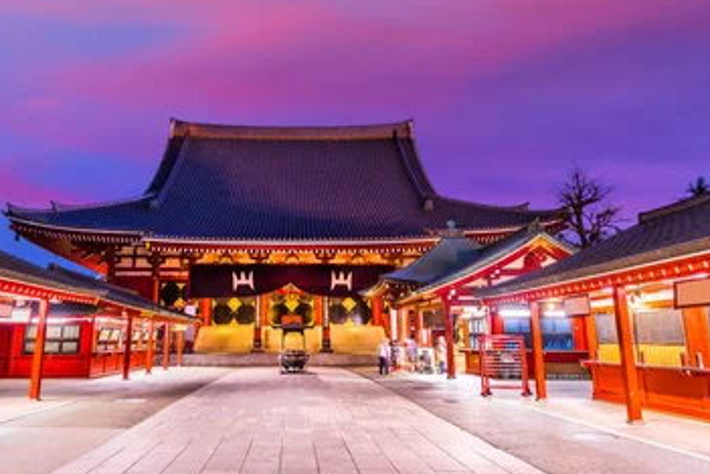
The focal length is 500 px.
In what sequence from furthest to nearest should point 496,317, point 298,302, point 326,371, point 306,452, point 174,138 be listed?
point 174,138 > point 298,302 > point 326,371 > point 496,317 > point 306,452

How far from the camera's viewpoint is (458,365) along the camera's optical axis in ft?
72.2

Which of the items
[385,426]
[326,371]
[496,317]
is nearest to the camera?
[385,426]

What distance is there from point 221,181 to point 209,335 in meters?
10.5

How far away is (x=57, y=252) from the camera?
26.1m

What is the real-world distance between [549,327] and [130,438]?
15.4 m

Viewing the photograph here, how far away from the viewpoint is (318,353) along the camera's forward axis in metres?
27.7

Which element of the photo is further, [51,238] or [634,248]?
[51,238]

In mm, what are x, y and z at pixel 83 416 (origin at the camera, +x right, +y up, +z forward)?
(-5468, -3578, 9704)

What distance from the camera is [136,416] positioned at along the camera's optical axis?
9790mm

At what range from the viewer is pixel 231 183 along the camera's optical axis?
32.6 m

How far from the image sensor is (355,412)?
1079cm

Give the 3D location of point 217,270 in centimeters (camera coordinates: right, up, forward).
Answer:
(-763, -180, 2669)

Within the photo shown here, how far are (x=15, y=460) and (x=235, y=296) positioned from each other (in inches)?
807

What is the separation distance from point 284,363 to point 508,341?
33.6ft

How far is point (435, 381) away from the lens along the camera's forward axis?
18.3 metres

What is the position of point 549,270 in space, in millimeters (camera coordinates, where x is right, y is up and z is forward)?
(4314, -722, 12184)

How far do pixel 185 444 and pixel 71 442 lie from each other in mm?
1749

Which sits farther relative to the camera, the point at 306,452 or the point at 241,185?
the point at 241,185

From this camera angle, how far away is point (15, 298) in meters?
12.7

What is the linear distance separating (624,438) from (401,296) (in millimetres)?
15509

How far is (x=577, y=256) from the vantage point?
12.1 m

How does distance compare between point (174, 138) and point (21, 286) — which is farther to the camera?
point (174, 138)
